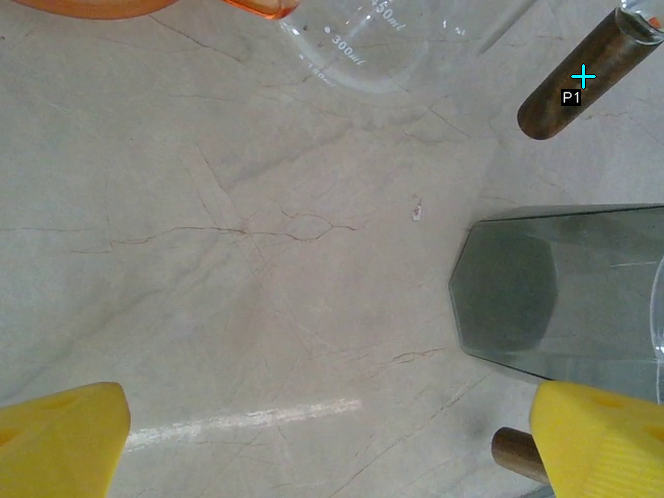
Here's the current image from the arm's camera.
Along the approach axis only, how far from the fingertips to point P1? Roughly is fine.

Roughly 10 centimetres ahead of the tips.

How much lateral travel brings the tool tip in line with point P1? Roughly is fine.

10 centimetres right to line up with point P1.

